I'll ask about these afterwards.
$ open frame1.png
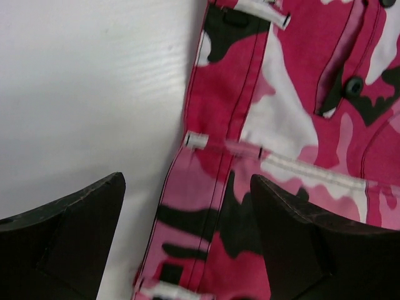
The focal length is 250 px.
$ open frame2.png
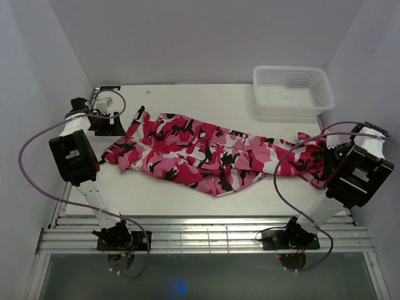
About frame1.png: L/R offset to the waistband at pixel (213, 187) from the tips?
1.8 cm right
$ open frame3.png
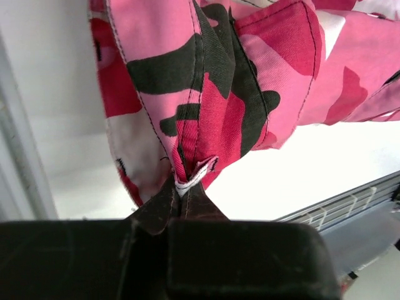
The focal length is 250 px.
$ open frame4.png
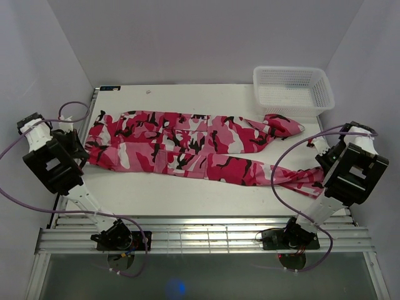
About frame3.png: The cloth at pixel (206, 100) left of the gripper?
nope
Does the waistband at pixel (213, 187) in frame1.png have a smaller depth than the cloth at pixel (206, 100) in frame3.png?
nope
